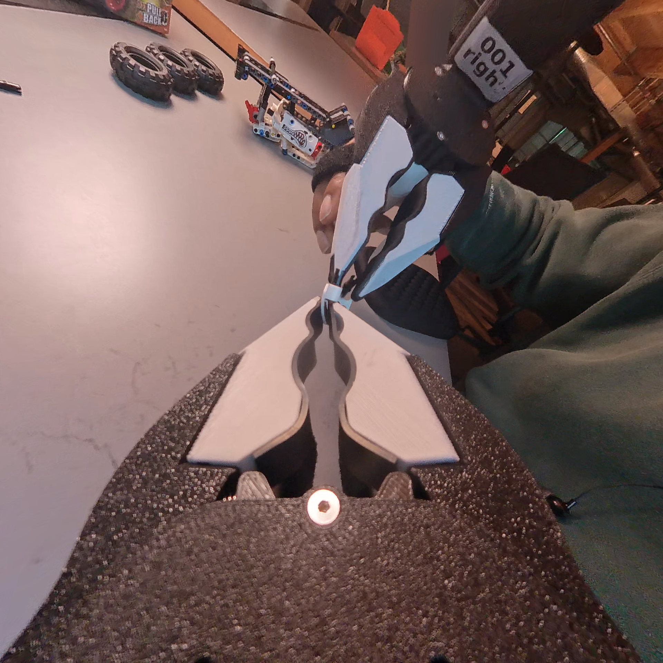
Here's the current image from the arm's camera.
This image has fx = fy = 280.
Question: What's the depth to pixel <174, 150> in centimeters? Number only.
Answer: 28.5

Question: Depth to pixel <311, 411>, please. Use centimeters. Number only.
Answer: 21.3

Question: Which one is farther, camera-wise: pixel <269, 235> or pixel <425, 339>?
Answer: pixel <425, 339>

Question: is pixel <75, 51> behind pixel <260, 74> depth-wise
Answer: no

